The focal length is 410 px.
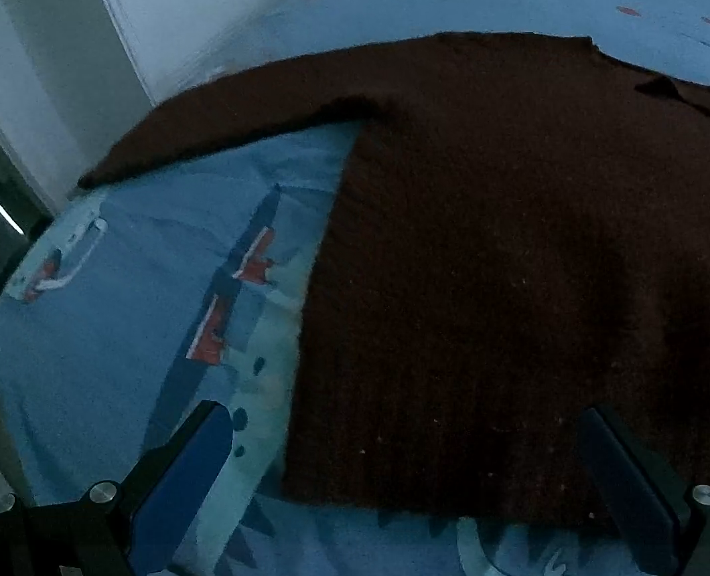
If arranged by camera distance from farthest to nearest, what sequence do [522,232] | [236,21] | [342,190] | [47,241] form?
[236,21], [47,241], [342,190], [522,232]

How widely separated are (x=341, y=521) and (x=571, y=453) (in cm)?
11.1

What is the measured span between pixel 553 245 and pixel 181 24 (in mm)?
1025

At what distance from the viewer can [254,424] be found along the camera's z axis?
214 mm

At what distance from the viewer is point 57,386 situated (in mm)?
269

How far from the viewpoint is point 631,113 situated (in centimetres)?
26.0

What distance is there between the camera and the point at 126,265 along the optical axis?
317 mm

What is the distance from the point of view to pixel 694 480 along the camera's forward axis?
0.425 feet

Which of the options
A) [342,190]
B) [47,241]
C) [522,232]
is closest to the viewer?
[522,232]

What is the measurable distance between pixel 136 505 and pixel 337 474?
0.127 m

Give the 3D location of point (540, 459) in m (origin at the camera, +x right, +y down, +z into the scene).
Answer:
(0.080, 0.076, 0.158)

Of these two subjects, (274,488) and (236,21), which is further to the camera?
(236,21)

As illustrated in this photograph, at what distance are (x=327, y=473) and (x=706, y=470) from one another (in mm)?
185

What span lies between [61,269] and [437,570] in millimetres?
417

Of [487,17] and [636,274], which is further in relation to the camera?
[487,17]

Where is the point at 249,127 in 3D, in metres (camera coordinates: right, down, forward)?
(-0.102, -0.149, 0.361)

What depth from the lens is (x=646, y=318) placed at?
6.85 inches

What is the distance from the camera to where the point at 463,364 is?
0.626ft

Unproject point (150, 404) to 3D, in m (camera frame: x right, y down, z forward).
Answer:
(-0.134, 0.074, 0.239)

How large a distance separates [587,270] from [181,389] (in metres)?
0.247

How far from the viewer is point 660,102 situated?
0.868ft

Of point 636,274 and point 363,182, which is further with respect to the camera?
point 363,182

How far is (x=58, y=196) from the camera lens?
114.2 centimetres
